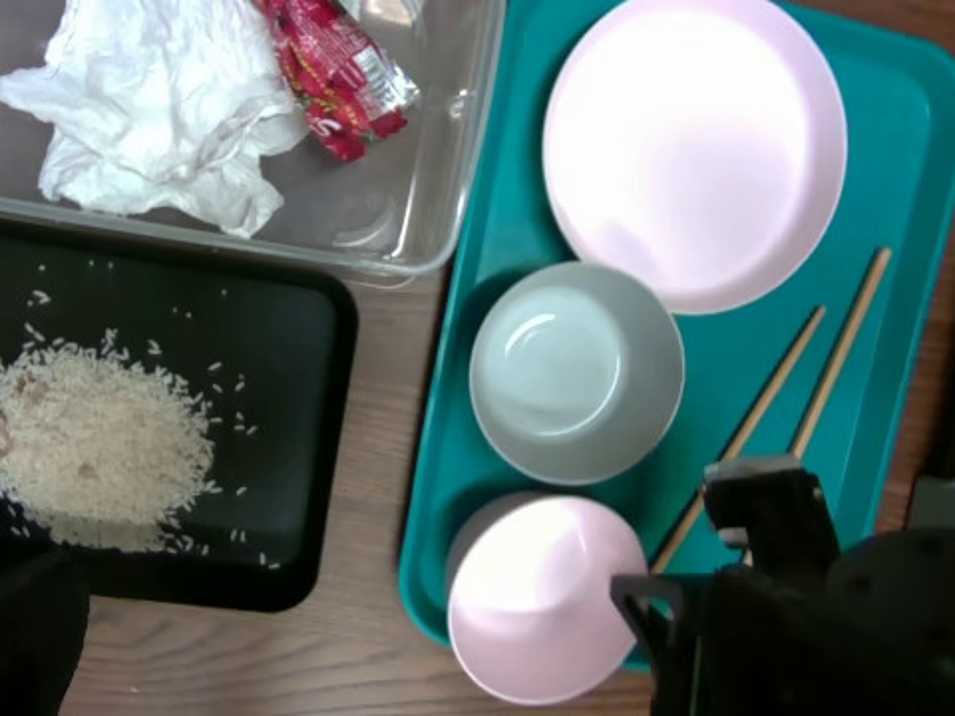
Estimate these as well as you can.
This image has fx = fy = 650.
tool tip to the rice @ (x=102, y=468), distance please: It's 32.3 centimetres.
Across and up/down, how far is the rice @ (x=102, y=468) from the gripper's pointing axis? Move 17.0 centimetres to the left and 14.6 centimetres down.
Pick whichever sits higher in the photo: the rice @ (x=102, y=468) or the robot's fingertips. In the photo, the rice @ (x=102, y=468) appears higher than the robot's fingertips.
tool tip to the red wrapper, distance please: It's 30.3 centimetres.
